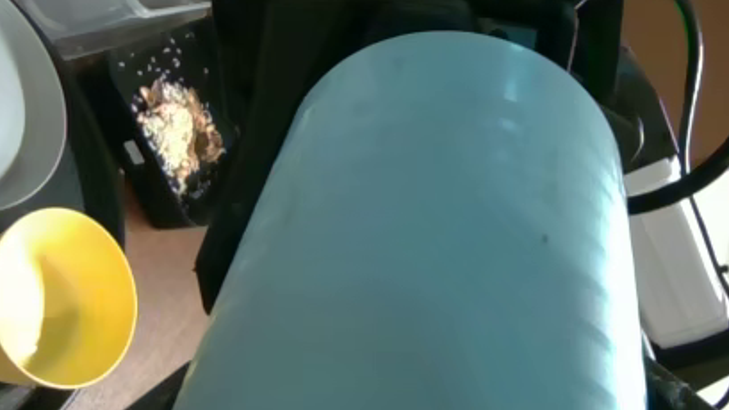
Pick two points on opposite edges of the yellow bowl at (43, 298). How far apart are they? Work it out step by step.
Actual size ≈ 11.3 cm
Edge pixels: (43, 211), (43, 385)
Size in pixels = 385 − 211 = 174 px
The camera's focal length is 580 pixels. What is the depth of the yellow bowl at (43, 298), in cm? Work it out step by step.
Depth = focal length × actual size ÷ size in pixels = 580 × 11.3 ÷ 174 = 37.7 cm
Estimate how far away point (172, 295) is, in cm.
55.9
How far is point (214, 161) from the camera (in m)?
0.689
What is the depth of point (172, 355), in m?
0.537
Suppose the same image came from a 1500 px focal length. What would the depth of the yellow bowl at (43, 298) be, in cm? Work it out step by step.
Depth = focal length × actual size ÷ size in pixels = 1500 × 11.3 ÷ 174 = 97.4 cm
